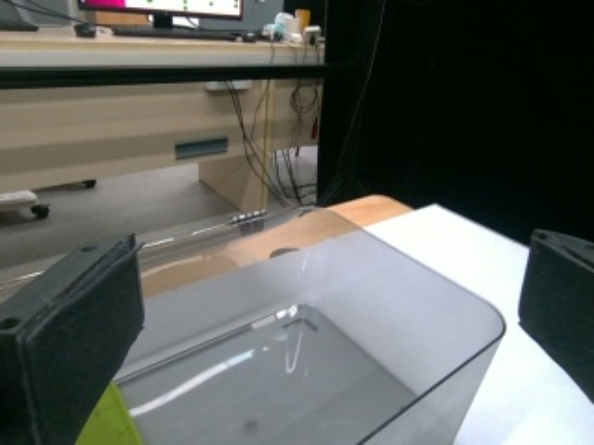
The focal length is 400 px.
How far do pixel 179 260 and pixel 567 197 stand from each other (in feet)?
3.932

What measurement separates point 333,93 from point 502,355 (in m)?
1.197

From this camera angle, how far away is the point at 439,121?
4.659ft

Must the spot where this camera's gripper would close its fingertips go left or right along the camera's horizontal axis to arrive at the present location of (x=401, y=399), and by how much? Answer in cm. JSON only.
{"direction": "right", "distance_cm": 6.6}

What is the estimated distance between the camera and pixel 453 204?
1.455 metres

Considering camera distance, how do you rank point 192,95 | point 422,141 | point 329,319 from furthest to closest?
point 422,141, point 192,95, point 329,319

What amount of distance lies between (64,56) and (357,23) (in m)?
0.869

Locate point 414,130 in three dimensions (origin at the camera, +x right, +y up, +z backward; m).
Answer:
(0.442, 0.345, -1.519)

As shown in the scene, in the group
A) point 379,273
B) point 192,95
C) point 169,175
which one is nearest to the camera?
point 379,273

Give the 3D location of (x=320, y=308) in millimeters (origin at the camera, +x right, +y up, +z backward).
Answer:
(21, -77, -362)

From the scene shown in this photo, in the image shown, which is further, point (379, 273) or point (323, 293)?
point (323, 293)

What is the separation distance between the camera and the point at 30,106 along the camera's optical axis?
1099mm

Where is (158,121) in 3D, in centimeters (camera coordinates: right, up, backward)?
(-46.2, 33.8, -133.3)

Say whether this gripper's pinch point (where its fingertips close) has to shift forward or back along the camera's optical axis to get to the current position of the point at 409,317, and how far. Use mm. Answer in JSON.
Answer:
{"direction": "forward", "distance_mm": 165}

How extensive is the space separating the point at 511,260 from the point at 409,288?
0.262 m

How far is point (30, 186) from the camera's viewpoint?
3.934 ft

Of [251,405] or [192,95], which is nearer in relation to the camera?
[251,405]

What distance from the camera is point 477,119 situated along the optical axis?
1.295m

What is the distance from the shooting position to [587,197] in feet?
3.559

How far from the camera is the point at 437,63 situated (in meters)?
1.368

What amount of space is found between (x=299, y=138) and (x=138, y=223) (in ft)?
2.570

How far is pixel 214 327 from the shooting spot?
0.330 metres

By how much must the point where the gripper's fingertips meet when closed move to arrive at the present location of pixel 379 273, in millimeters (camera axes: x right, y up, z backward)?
(52, -29, -177)

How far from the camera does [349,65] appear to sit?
1314 millimetres

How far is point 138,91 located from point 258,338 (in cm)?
114.5

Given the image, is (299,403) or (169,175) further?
(169,175)

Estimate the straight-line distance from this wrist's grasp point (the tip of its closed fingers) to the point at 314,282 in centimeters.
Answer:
24.9
